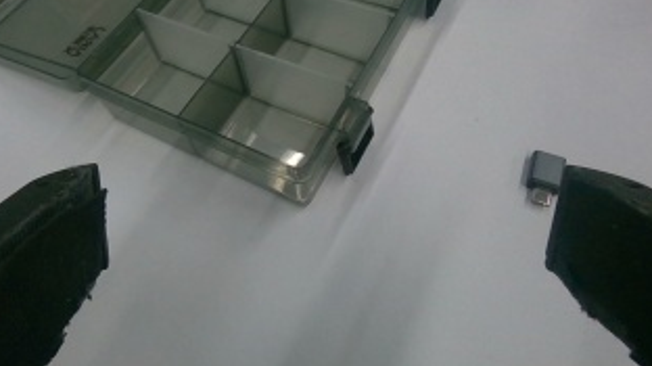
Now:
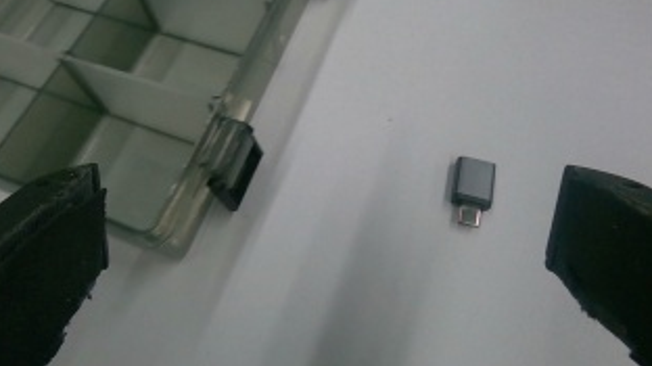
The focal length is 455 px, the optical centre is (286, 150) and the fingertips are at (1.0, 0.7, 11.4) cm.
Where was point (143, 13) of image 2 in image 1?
[281, 22]
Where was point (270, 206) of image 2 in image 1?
[376, 175]
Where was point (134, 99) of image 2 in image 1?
[280, 82]
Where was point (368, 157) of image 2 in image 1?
[458, 146]
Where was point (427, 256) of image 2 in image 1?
[504, 225]
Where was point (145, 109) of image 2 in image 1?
[284, 91]
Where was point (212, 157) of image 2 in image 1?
[344, 126]
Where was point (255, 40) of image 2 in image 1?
[380, 46]
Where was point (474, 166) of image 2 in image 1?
[547, 159]
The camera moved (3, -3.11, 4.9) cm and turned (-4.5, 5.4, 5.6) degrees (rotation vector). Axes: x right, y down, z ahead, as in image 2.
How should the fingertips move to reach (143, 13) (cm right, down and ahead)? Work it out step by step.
Match in image 1: (281, 22)
Lens distortion: small
With the camera's turn undone = (281, 22) rotated by (4.5, -5.4, -5.6) degrees = (223, -15)
Parallax in x = 223 - 143 = 80 px
Pixels from centre = 223 - 286 = -63 px
Depth = (focal length * move right - pixels from centre * move ahead) / parallax = (455 * 3 - (-63) * 4.9) / 80 = (1365 - (-308.7)) / 80 = 1673.7 / 80 = 20.9 cm
Right of the camera = (x - centre x) * depth / focal length = (143 - 286) * 20.9 / 455 = -6.6 cm
Down from the camera = (y - centre y) * depth / focal length = (13 - 150) * 20.9 / 455 = -6.3 cm
From the fingertips = (right, down, depth) - fingertips = (-6.6, -6.3, 20.9) - (1.0, 0.7, 11.4) = (-7.6, -7.0, 9.5) cm
Is that point where the fingertips would close? no
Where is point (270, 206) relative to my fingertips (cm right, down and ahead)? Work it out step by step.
Match in image 1: (376, 175)
Lens distortion: small
With the camera's turn undone = (376, 175) rotated by (4.5, -5.4, -5.6) degrees = (332, 132)
Parallax in y = 132 - 206 = -74 px
Pixels from centre = 132 - 150 = -18 px
Depth = (focal length * move down - pixels from centre * move ahead) / parallax = (455 * (-3.11) - (-18) * 4.9) / (-74) = (-1415.05 - (-88.2)) / (-74) = -1326.85 / (-74) = 17.9 cm
Right of the camera = (x - centre x) * depth / focal length = (270 - 286) * 17.9 / 455 = -0.6 cm
Down from the camera = (y - centre y) * depth / focal length = (206 - 150) * 17.9 / 455 = 2.2 cm
From the fingertips = (right, down, depth) - fingertips = (-0.6, 2.2, 17.9) - (1.0, 0.7, 11.4) = (-1.6, 1.5, 6.5) cm
Is that point where the fingertips would close? no
